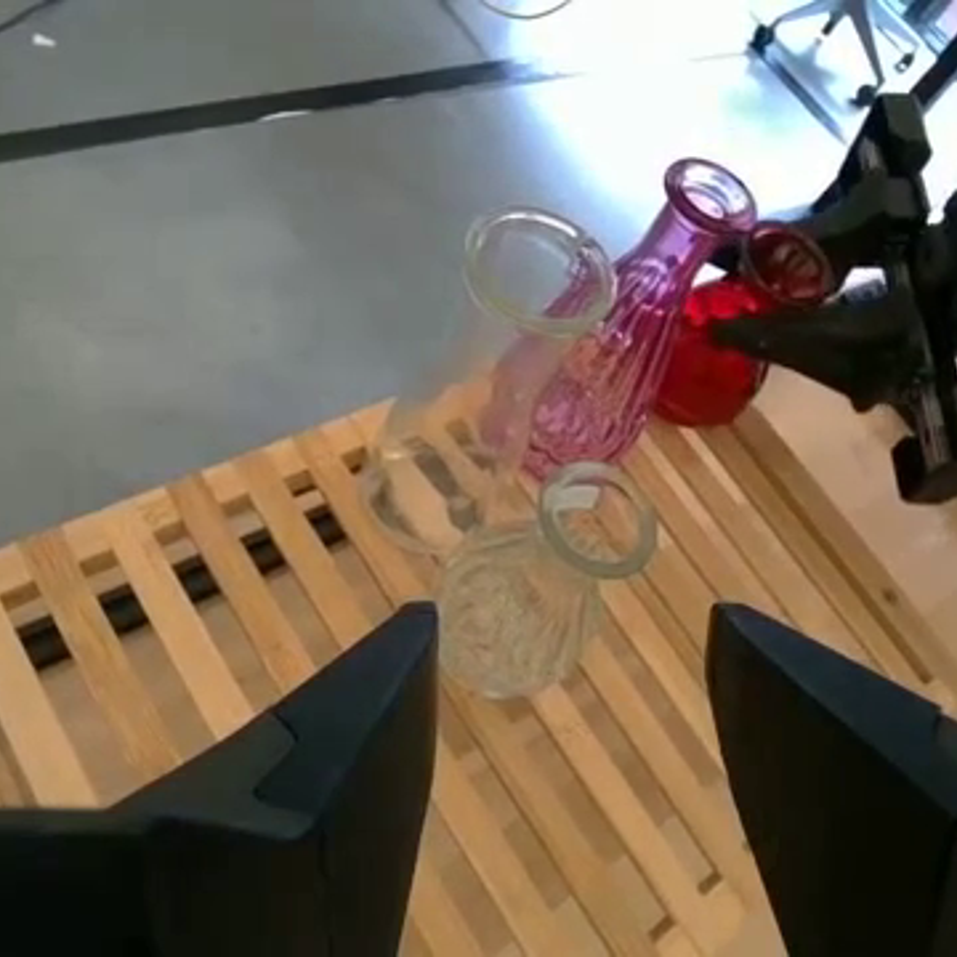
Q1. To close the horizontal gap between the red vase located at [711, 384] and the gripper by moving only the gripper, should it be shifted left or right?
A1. right

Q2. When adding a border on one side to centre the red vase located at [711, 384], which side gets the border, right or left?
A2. right

